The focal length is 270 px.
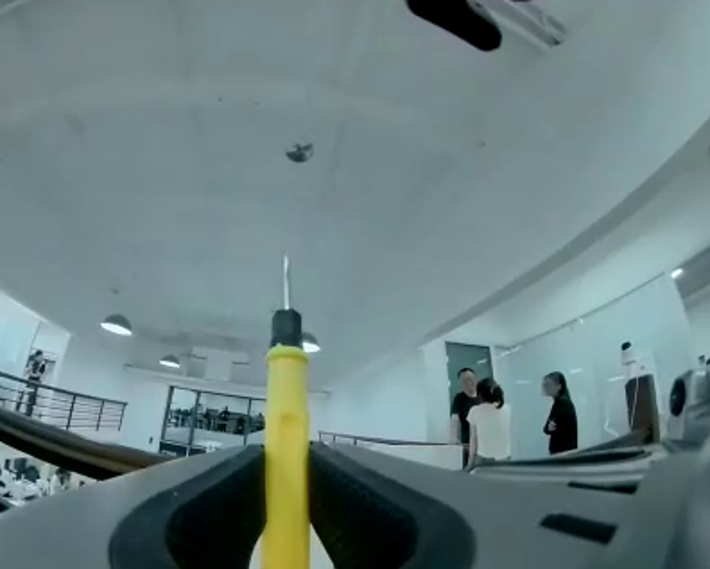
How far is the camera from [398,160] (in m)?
2.651

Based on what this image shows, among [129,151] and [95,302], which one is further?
[95,302]

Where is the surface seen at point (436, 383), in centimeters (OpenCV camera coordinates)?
(113.1, 128.6, 352.6)

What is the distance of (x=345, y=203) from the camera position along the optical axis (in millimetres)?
3055

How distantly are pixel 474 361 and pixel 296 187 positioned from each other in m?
3.412

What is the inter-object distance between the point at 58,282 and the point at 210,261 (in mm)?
3100

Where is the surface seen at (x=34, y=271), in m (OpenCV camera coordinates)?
(-5.337, -0.447, 2.619)

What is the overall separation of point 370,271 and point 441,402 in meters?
2.075

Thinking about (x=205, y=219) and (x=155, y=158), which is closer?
(x=155, y=158)

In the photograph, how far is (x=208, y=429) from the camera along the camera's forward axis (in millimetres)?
5503

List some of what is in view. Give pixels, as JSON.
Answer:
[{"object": "screwdriver", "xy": [285, 458]}]

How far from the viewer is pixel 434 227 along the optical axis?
132.48 inches

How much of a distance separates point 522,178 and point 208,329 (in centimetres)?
576.8

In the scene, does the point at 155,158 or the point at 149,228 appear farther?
the point at 149,228

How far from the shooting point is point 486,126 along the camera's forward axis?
7.710 ft

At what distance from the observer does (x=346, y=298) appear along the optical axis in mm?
4654

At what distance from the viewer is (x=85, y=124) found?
5.383ft

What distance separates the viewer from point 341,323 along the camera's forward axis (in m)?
5.363
